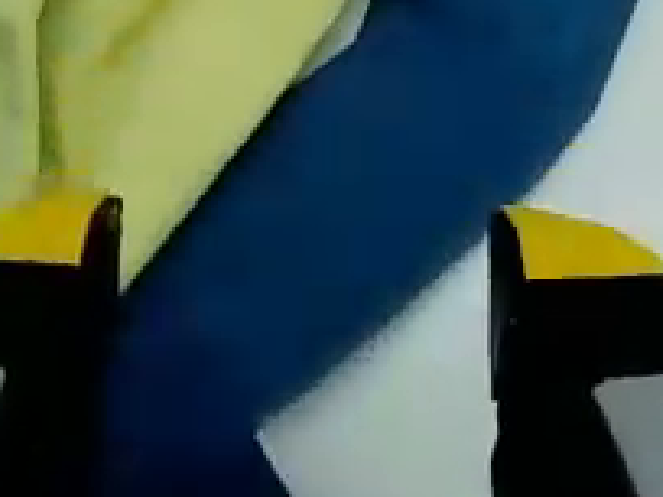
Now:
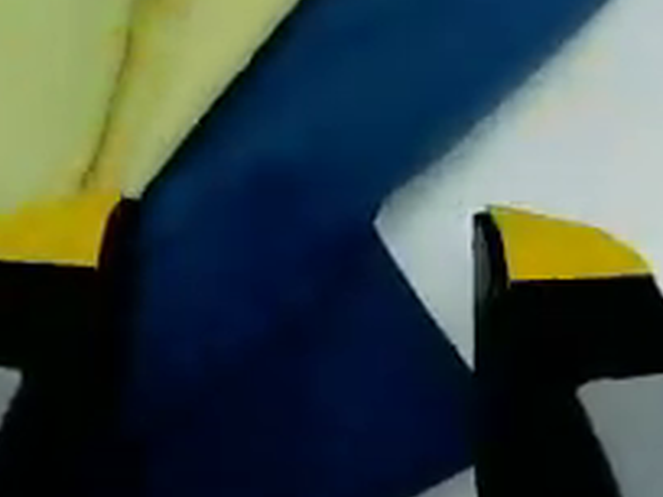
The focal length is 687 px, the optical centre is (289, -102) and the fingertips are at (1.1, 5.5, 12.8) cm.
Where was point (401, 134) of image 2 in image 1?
[307, 336]
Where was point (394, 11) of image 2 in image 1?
[305, 205]
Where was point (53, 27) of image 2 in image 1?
out of view
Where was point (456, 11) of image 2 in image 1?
[373, 200]
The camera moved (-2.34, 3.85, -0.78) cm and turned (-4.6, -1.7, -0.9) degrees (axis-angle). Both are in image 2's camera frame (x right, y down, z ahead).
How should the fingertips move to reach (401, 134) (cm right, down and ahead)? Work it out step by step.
Same point in image 1: (307, 336)
Lens distortion: too large to triangulate
Depth by eye ≈ 14.3 cm
Right of the camera ≈ 2.4 cm
Down from the camera ≈ 5.2 cm
From the fingertips = (right, down, depth) − fingertips = (2.4, 5.2, 14.3) − (1.1, 5.5, 12.8) = (1.3, -0.3, 1.5) cm
Between the fingers? no
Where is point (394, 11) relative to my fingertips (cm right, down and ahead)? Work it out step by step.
Same point in image 1: (305, 205)
Lens distortion: too large to triangulate
Depth by eye ≈ 16.4 cm
Right of the camera = (x − centre x) × depth / focal length = (394 − 289) × 16.4 / 687 = 2.5 cm
Down from the camera = (y − centre y) × depth / focal length = (11 − (-102)) × 16.4 / 687 = 2.7 cm
From the fingertips = (right, down, depth) − fingertips = (2.5, 2.7, 16.4) − (1.1, 5.5, 12.8) = (1.4, -2.8, 3.6) cm
Between the fingers? no
